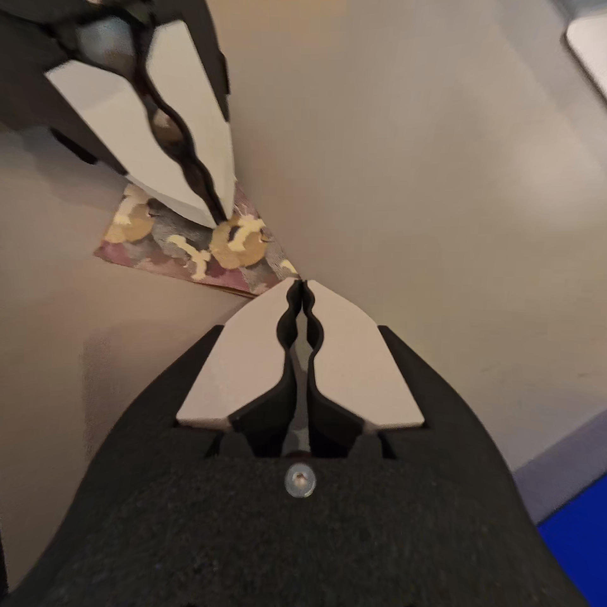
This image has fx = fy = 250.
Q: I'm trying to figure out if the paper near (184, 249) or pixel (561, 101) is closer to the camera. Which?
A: paper near (184, 249)
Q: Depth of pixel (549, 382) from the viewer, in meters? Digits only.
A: 0.183
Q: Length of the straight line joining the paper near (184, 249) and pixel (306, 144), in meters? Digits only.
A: 0.128
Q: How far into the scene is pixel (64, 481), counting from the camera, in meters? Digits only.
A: 0.136
